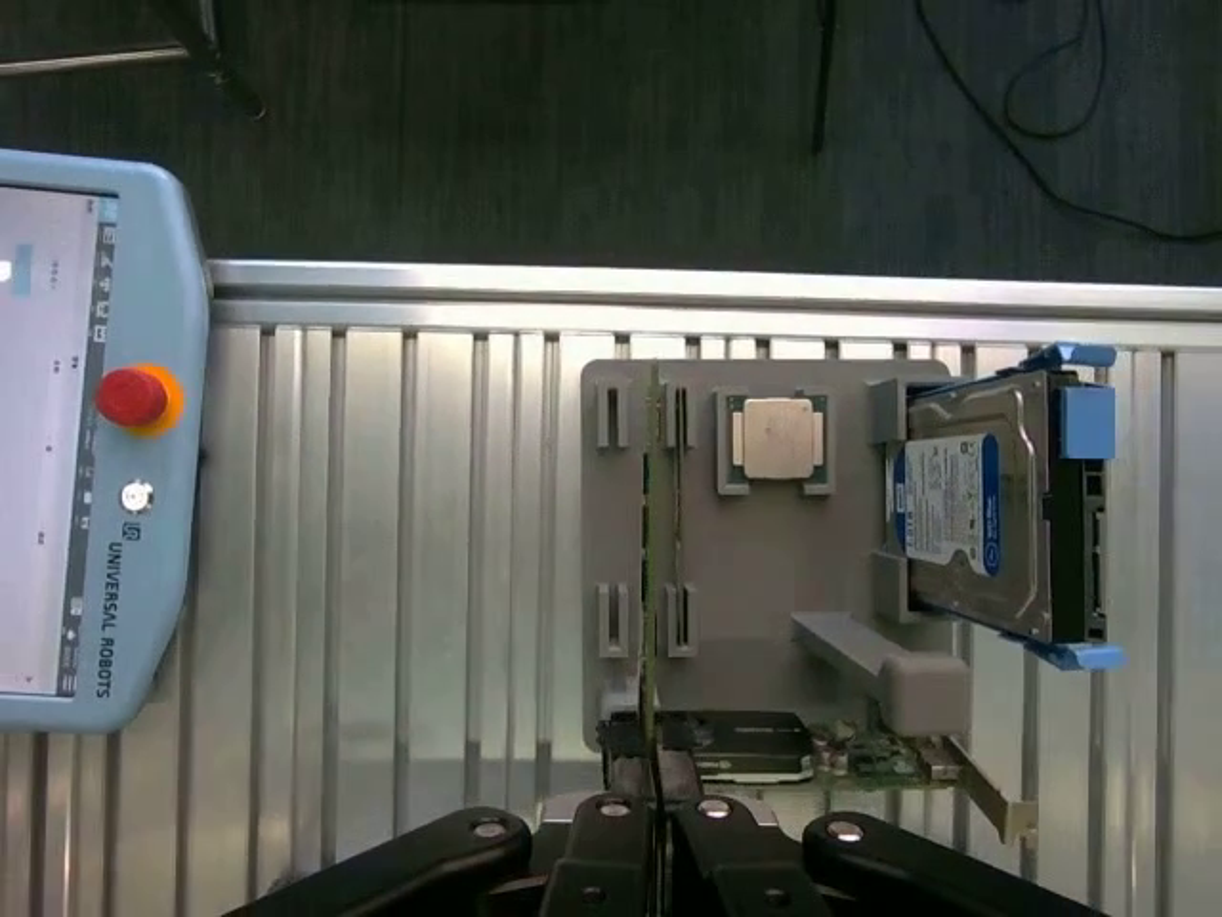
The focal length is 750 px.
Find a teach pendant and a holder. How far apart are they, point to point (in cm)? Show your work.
Teach pendant: pixel (77, 440), depth ≈ 38.4 cm
Holder: pixel (764, 595), depth ≈ 41.7 cm
Gap in the image plane ≈ 37.0 cm
Depth gap = 41.7 - 38.4 = 3.3 cm
Total distance = √(gap in the image plane² + depth gap²) = √(37.0² + 3.3²) = 37.1 cm
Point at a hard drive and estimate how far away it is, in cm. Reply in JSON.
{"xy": [984, 505], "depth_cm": 31.4}
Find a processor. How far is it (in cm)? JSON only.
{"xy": [781, 440], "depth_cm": 40.5}
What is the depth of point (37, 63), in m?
1.136
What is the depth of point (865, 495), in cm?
42.0
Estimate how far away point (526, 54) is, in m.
1.269
